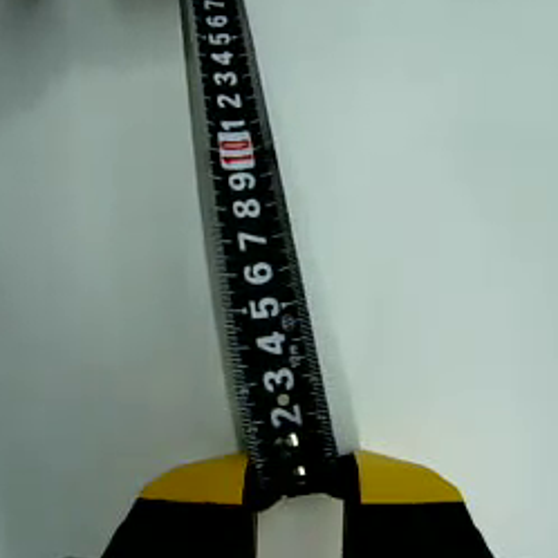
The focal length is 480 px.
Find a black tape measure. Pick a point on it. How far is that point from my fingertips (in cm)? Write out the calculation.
Where the fingertips would meet: pixel (314, 436), depth ≈ 12.5 cm
Black tape measure: pixel (267, 343), depth ≈ 11.6 cm
Forward = object depth - fingertip depth = 11.6 - 12.5 = -0.9 cm
Right of the fingertips ≈ -1.2 cm
Down from the fingertips ≈ -3.1 cm
Total distance = √(forward² + right² + down²) = √((-0.9)² + (-1.2)² + (-3.1)²) = 3.4 cm
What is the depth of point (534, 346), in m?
0.135
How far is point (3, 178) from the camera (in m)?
0.159
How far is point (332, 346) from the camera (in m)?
0.137
